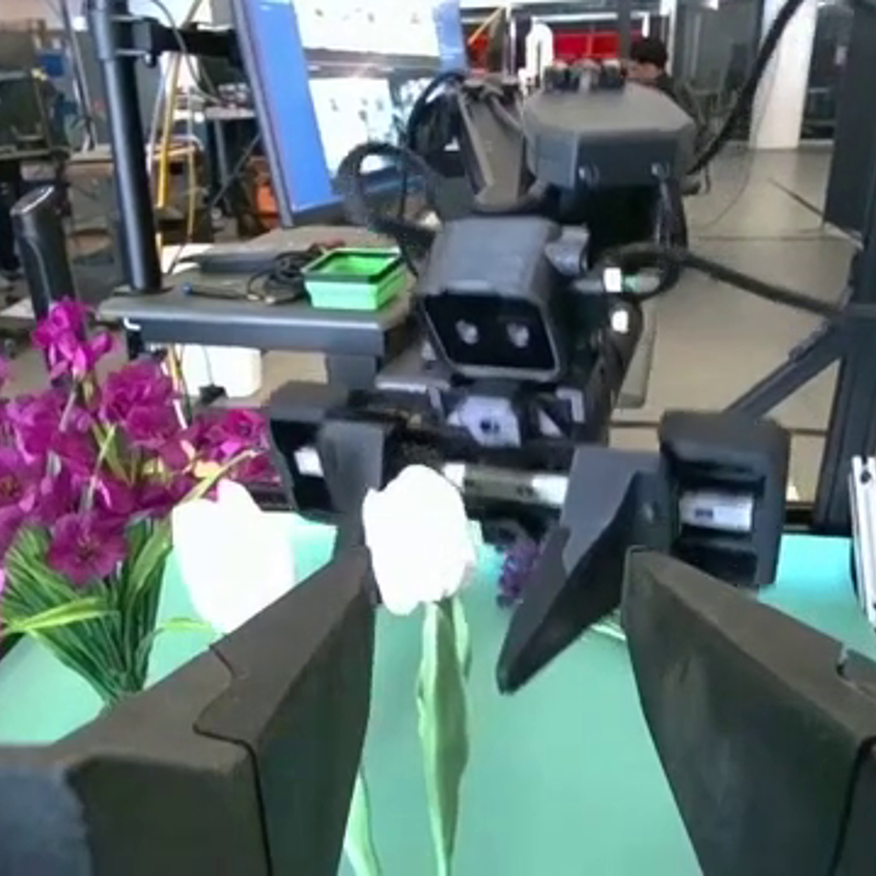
- the white tulip at (227,536) forward separation from the gripper tips along the gripper's axis: 11.2 cm.
- side shift to align with the white tulip at (227,536): 7.1 cm left.
